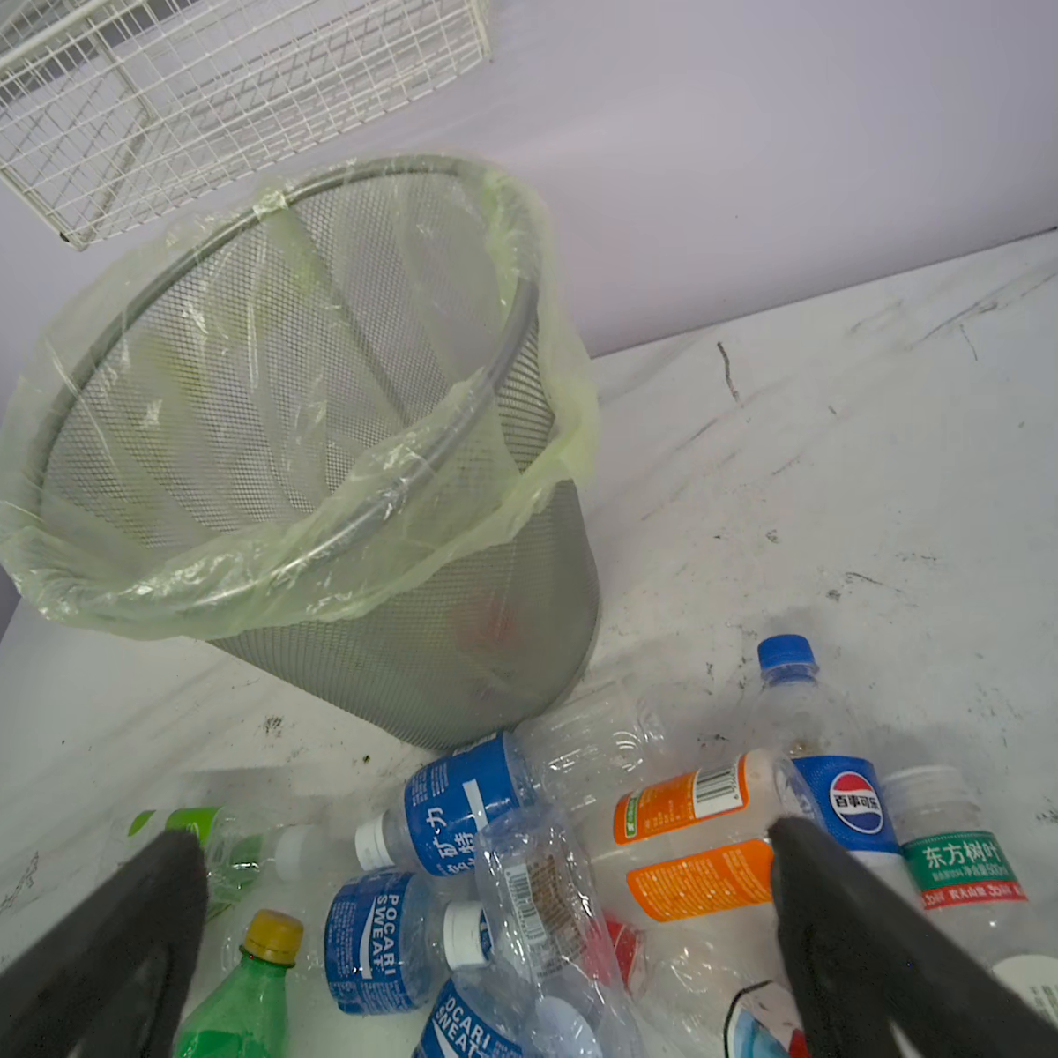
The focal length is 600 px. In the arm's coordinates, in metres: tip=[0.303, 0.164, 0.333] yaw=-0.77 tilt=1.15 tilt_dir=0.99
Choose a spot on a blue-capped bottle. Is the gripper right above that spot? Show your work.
Blue-capped bottle: pixel (825, 733)
Where the gripper would land: (692, 949)
Gap right in the image ≈ 0.096 m
Gap up in the image ≈ 0.092 m
Image right, in the arm's axes = (cos(yaw), sin(yaw)) = (cos(-0.77), sin(-0.77)) = (0.718, -0.696)
Image up, in the arm's axes = (-sin(yaw), cos(yaw)) = (0.696, 0.718)
Move = gap right × image right + gap up × image up = 0.096 × (0.718, -0.696) + 0.092 × (0.696, 0.718) = (0.133, -0.001) m
Goal = tip + move = (0.303, 0.164) + (0.133, -0.001) = (0.436, 0.163) m
Length of the move = √(0.133² + (-0.001)²) = 0.133 m
Lined up (within 0.02 m)? 0.133 ≥ 0.02, so no
